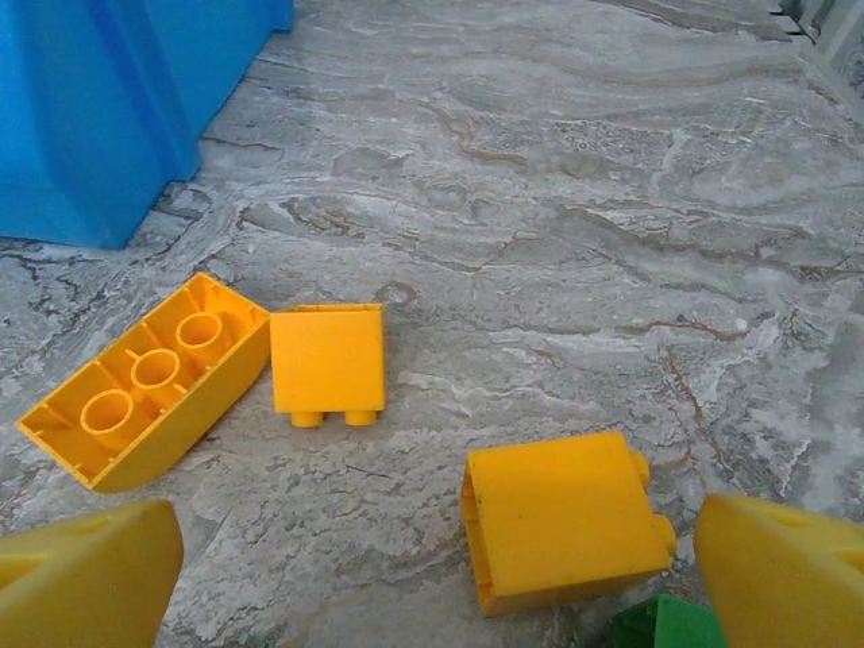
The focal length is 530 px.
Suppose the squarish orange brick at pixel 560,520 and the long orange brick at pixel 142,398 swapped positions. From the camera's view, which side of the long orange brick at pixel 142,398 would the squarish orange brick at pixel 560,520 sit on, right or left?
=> left
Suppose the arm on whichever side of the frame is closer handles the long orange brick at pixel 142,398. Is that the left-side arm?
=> yes
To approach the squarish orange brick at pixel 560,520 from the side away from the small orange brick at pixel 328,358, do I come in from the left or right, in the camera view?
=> right
